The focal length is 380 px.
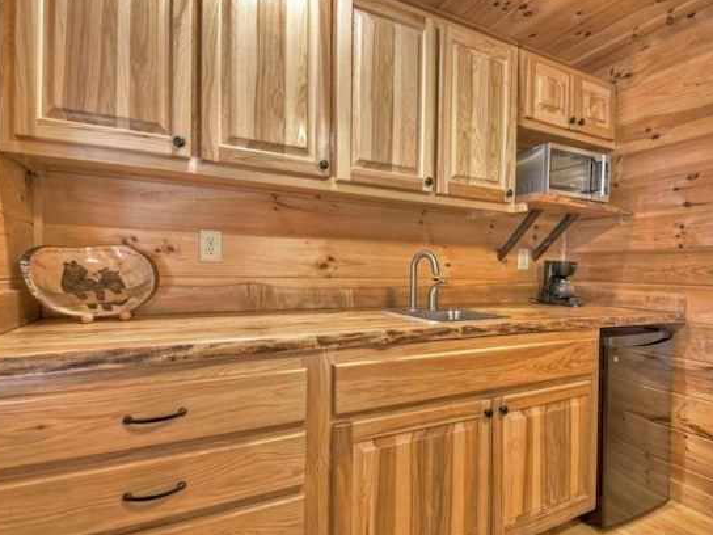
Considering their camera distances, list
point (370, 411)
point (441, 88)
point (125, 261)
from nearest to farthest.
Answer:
point (370, 411), point (125, 261), point (441, 88)

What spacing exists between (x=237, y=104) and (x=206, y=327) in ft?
2.34

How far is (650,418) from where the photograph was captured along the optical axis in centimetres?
165

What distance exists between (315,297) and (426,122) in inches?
33.8

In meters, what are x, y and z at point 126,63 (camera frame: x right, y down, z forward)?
(-0.66, -0.59, 1.11)

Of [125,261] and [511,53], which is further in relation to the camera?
[511,53]

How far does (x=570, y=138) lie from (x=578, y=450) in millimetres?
1470

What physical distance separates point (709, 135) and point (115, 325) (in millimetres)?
2489

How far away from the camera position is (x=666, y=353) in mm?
1689

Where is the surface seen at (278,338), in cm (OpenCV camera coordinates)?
(-20, 19, 98)

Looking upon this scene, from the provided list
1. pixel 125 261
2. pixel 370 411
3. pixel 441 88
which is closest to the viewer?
pixel 370 411

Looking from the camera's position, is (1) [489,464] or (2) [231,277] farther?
(2) [231,277]

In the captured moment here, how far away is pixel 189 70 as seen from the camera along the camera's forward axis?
1170 millimetres

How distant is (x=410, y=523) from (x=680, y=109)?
84.8 inches

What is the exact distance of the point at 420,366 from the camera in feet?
3.81

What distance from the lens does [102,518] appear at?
0.82 metres

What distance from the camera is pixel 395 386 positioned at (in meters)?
1.13

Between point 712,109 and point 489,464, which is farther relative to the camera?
point 712,109

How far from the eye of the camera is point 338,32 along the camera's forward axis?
1355 mm

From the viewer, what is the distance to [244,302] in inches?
60.3

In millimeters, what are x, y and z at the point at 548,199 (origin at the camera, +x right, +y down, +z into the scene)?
(868, -304, 1704)

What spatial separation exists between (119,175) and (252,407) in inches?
38.7

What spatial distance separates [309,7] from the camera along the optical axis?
4.32ft
